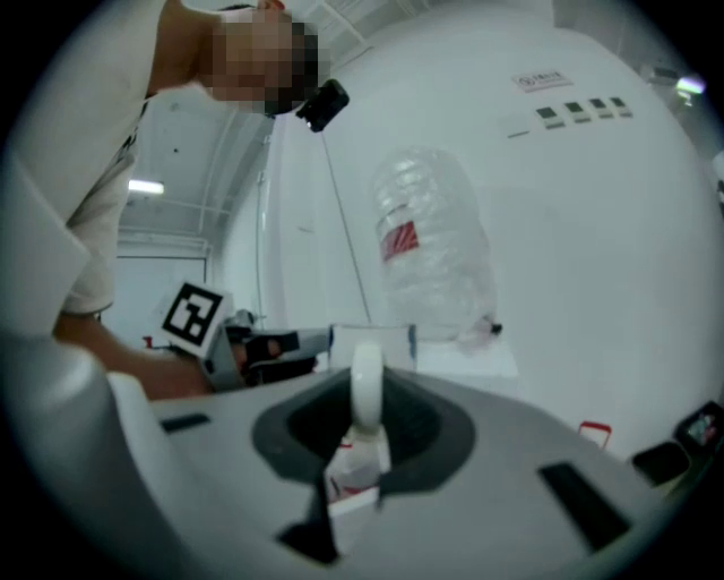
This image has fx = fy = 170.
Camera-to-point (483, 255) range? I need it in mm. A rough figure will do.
293mm

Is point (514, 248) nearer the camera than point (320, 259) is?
Yes

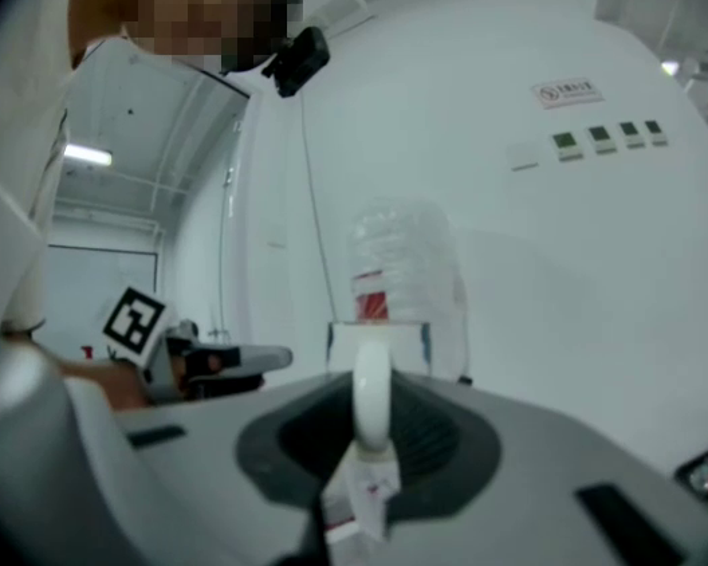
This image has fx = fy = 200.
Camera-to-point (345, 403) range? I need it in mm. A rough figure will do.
88mm

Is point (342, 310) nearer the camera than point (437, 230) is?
No

